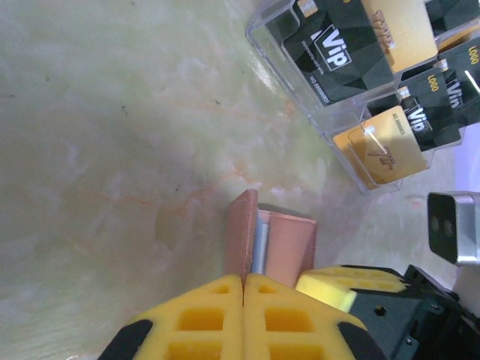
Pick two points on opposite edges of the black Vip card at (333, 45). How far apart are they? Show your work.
Physical size ≈ 5.0 cm
Endpoints: (295, 62), (371, 29)
Apparent size = √((371 − 295)² + (62 − 29)²) = 83 px
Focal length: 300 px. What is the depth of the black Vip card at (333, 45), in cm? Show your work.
Distance from the camera = focal length × physical size / apparent size = 300 × 5.0 / 83 = 18.1 cm
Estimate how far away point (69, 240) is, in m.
0.110
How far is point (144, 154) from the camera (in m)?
0.132
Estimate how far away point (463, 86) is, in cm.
23.2
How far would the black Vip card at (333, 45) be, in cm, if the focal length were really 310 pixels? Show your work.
Distance from the camera = focal length × physical size / apparent size = 310 × 5.0 / 83 = 18.7 cm
